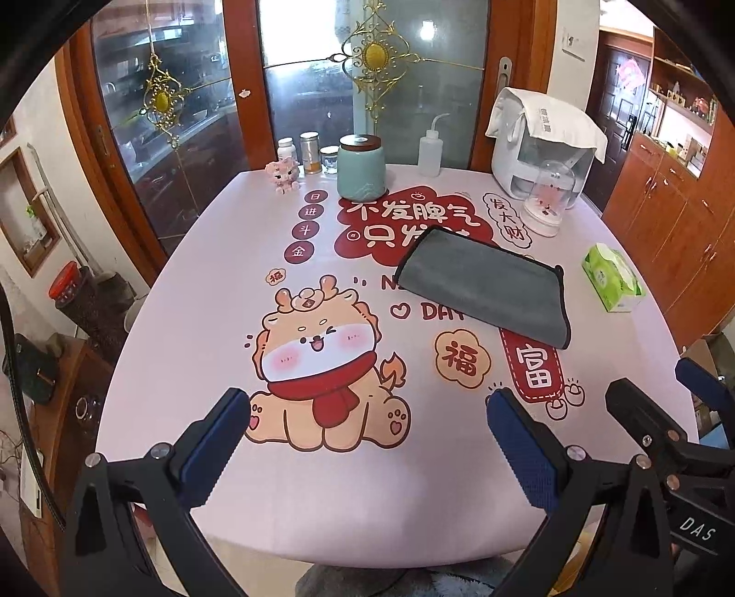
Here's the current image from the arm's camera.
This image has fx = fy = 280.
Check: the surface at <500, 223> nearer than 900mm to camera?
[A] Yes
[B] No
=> A
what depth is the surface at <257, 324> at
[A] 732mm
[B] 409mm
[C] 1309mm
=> B
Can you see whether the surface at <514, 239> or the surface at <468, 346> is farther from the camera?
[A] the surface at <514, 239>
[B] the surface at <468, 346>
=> A
